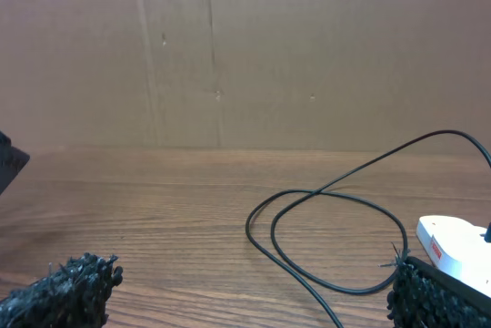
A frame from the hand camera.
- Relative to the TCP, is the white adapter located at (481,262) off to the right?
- Yes.
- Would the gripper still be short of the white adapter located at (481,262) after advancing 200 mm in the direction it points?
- No.
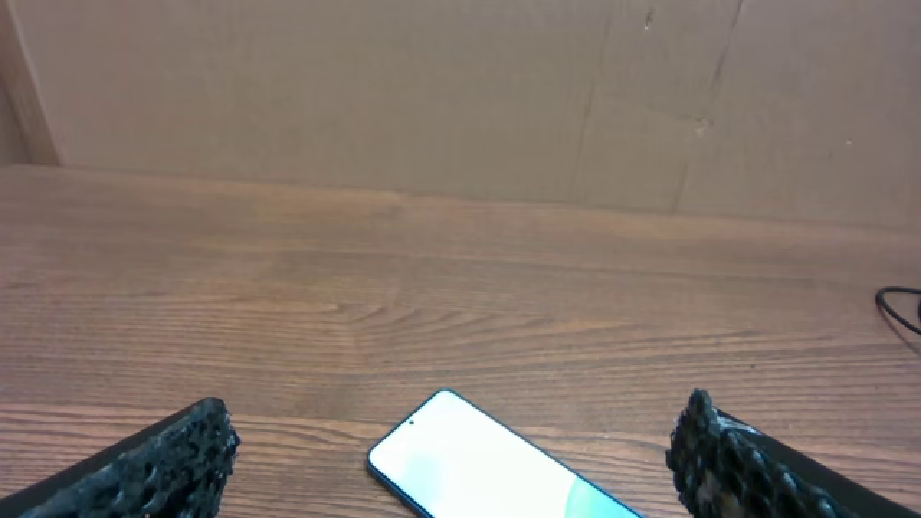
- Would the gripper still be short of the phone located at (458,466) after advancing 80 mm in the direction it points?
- Yes.
